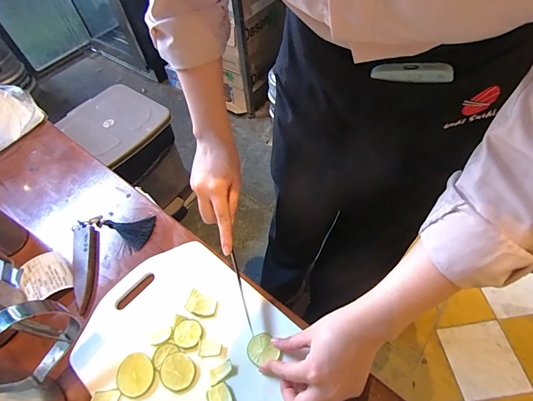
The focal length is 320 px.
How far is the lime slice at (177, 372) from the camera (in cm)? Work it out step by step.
Endpoints: (177, 351), (177, 392)
True size ~ 4.8 cm
Size in the image = 392 - 351 = 41 px
Depth = focal length * true size / size in the image = 320 * 4.8 / 41 = 37.5 cm
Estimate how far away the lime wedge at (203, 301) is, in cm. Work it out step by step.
Endpoints: (187, 298), (215, 313)
True size ~ 4.1 cm
Size in the image = sqrt((215 - 187)**2 + (313 - 298)**2) = 32 px
Depth = focal length * true size / size in the image = 320 * 4.1 / 32 = 41.0 cm
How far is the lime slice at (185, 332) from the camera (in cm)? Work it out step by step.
Endpoints: (188, 318), (188, 349)
True size ~ 3.8 cm
Size in the image = 349 - 318 = 31 px
Depth = focal length * true size / size in the image = 320 * 3.8 / 31 = 39.2 cm
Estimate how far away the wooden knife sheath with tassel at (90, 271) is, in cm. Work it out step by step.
Endpoints: (156, 216), (77, 308)
True size ~ 18.4 cm
Size in the image = sqrt((156 - 77)**2 + (308 - 216)**2) = 121 px
Depth = focal length * true size / size in the image = 320 * 18.4 / 121 = 48.7 cm
